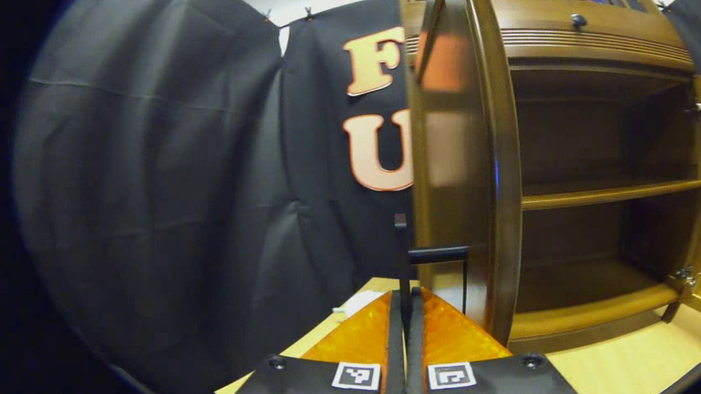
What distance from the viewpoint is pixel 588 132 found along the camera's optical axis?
482 mm

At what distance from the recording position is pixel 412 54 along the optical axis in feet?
1.139

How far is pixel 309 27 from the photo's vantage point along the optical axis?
1.066 metres

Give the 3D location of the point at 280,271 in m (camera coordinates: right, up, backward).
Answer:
(-0.279, -0.331, -0.978)

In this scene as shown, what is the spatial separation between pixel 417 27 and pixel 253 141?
2.633 feet

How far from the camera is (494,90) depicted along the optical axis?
9.7 centimetres

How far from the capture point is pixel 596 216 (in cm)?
50.8

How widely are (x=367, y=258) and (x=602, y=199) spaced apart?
0.959 meters

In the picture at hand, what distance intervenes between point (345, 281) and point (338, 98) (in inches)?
35.02

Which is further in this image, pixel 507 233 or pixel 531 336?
pixel 531 336

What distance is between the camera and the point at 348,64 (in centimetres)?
97.6

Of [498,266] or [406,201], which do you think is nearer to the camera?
[498,266]

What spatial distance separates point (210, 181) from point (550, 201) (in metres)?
0.894

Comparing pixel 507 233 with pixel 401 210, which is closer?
pixel 507 233

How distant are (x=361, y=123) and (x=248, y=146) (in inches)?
17.55

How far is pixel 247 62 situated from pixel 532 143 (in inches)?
43.07

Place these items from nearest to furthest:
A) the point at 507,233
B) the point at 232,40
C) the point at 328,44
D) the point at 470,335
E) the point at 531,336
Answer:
the point at 470,335
the point at 507,233
the point at 531,336
the point at 232,40
the point at 328,44

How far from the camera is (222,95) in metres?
0.816

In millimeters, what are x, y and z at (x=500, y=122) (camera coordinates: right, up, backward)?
(65, 37, -99)

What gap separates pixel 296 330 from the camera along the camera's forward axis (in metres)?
0.952

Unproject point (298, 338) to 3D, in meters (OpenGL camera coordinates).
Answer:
(-0.246, -0.665, -0.943)

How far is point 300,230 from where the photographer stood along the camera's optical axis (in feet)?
3.515

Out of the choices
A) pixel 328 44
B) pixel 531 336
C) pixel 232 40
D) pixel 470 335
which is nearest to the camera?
pixel 470 335
